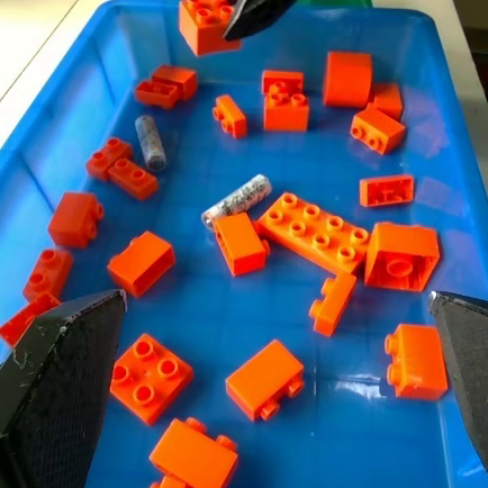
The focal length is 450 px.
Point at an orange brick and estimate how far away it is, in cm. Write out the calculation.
Location: (272, 376)
Edges: (239, 406), (294, 357)
Size in the image = √((294 - 239)² + (406 - 357)²) = 74 px
True size ≈ 3.1 cm
Depth = focal length · true size / size in the image = 450 · 3.1 / 74 = 18.9 cm
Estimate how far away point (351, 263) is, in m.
0.228
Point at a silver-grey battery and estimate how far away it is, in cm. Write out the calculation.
Location: (256, 188)
Edges: (205, 225), (269, 180)
Size in the image = √((269 - 205)² + (225 - 180)²) = 78 px
True size ≈ 4.7 cm
Depth = focal length · true size / size in the image = 450 · 4.7 / 78 = 27.1 cm
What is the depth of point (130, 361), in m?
0.198
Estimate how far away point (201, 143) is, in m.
0.299
